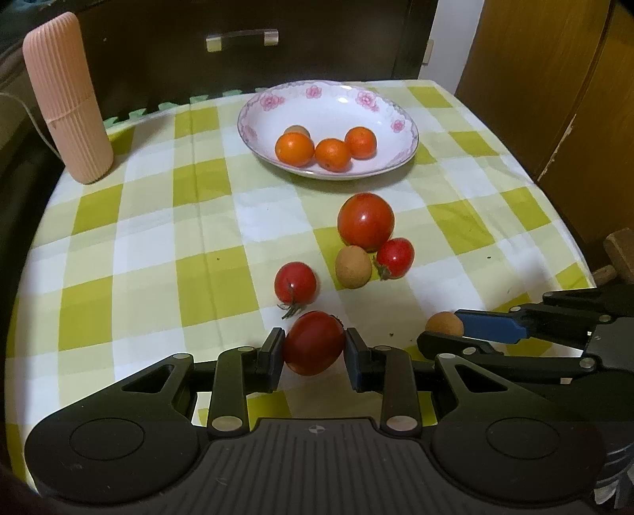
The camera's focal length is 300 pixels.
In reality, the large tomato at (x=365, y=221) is 4.3 centimeters wide.
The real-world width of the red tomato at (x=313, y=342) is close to 2.8 centimeters.
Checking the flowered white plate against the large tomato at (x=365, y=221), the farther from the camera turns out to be the flowered white plate.
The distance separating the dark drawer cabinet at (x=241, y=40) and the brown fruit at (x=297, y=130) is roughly 16.8 centimeters.
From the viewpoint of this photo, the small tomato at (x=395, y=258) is 20.9 centimeters away.
